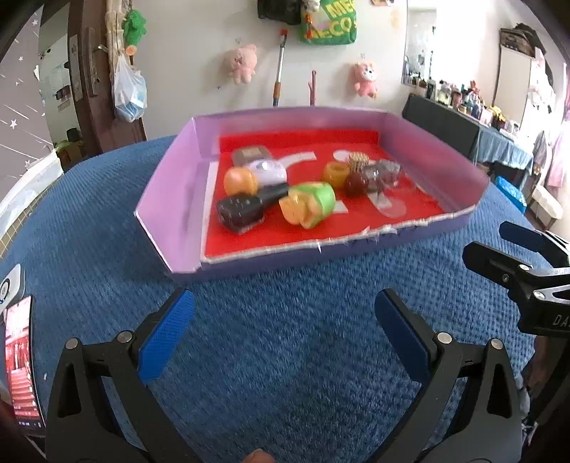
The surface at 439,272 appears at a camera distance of 16cm.
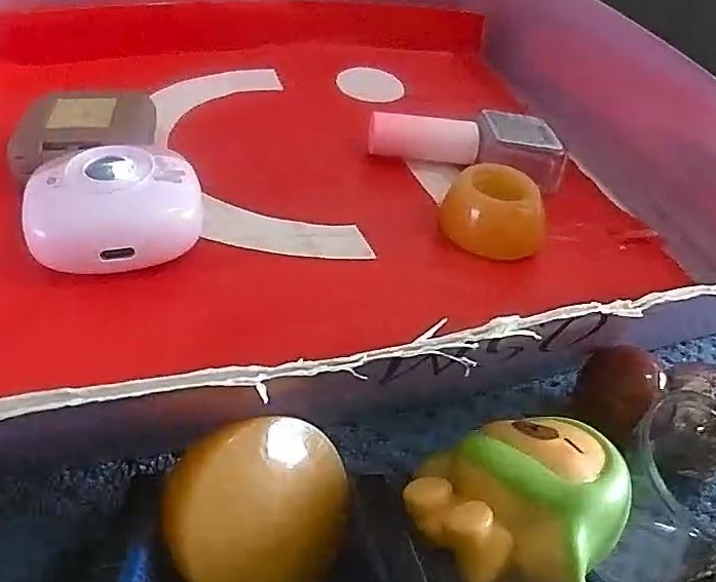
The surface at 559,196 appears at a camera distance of 25cm.
